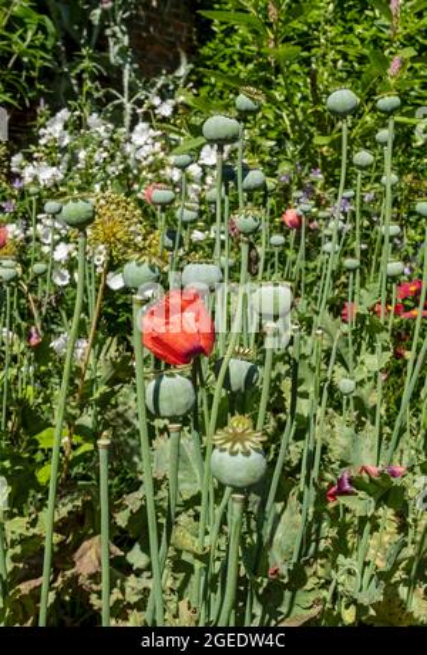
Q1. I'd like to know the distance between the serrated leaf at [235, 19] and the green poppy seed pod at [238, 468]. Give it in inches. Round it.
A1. They're about 53 inches apart.

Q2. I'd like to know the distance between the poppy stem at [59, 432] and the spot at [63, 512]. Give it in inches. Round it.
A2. They're about 19 inches apart.

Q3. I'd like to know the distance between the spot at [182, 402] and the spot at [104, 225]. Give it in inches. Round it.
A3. They're about 27 inches apart.

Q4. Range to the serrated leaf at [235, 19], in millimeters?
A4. It's about 2308 millimeters away.

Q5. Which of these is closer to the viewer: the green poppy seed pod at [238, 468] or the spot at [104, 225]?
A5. The green poppy seed pod at [238, 468].

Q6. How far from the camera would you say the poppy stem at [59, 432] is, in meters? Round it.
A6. Looks like 1.19 meters.

